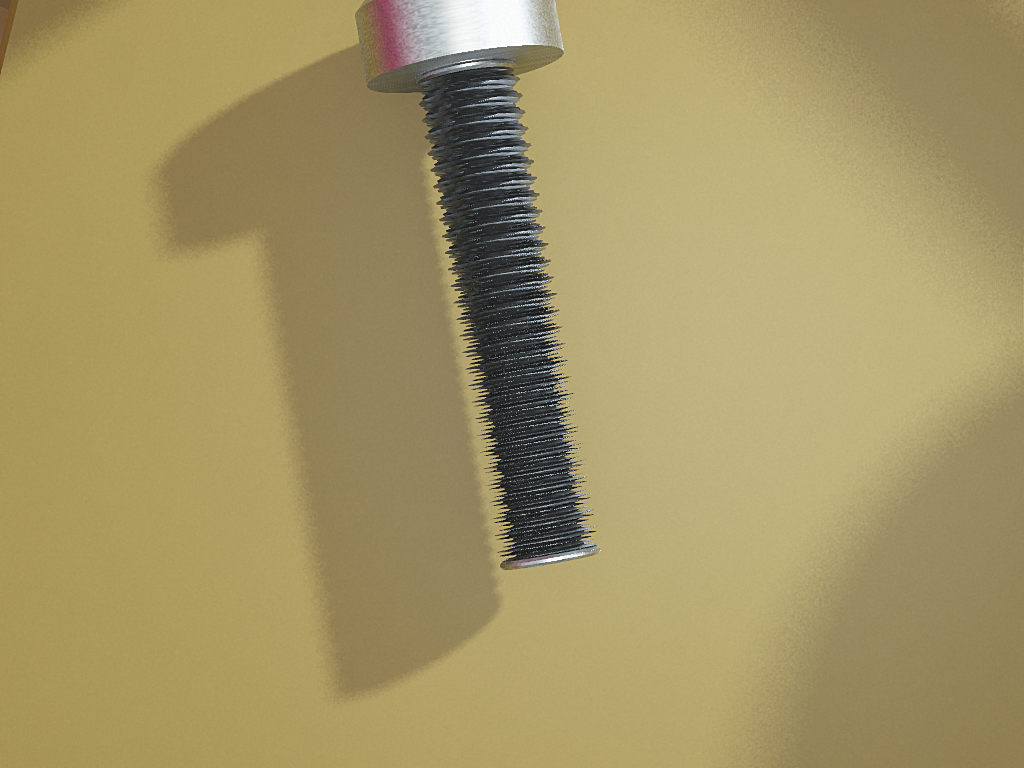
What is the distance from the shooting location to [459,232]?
1.414ft

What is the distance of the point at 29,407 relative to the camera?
0.45m

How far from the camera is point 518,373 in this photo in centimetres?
42.7

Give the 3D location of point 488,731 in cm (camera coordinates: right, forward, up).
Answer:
(-0.5, 45.1, -6.8)

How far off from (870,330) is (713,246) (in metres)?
0.04

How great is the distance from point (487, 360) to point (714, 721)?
0.09 meters

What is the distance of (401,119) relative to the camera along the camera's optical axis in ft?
1.49

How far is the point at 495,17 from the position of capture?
418mm

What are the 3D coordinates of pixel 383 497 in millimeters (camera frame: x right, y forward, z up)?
(-25, 452, -22)

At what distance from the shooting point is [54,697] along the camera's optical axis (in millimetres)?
451

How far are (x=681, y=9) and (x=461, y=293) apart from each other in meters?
0.07

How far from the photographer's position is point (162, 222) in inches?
17.88

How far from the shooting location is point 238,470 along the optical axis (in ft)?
1.48

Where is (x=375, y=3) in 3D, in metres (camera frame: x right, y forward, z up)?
(-0.025, 0.424, 0.070)

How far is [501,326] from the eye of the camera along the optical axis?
0.43 m

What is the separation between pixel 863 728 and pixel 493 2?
0.16 meters

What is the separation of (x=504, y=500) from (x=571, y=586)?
0.03 metres
